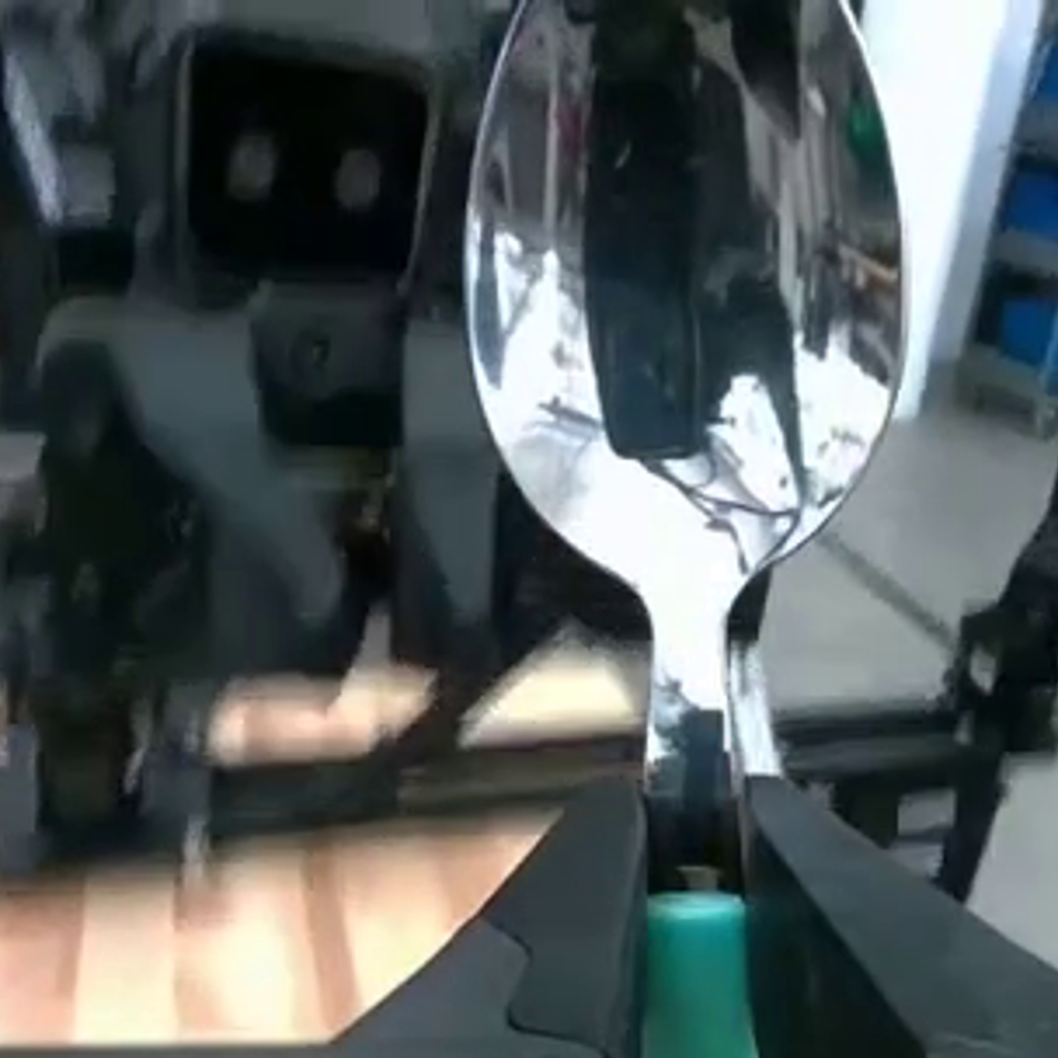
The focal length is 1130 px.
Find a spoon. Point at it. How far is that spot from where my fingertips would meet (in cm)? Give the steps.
Where the fingertips would meet: pixel (703, 834), depth ~ 11.0 cm
Spoon: pixel (680, 186), depth ~ 10.5 cm
Ahead = object depth - fingertip depth = 10.5 - 11.0 = -0.5 cm
Right of the fingertips ~ -0.2 cm
Down from the fingertips ~ -6.1 cm
Straight-line distance = sqrt(ahead**2 + right**2 + down**2) = sqrt((-0.5)**2 + (-0.2)**2 + (-6.1)**2) = 6.1 cm
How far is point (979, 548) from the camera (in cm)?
373.2
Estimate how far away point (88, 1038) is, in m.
0.507
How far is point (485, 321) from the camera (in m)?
0.108
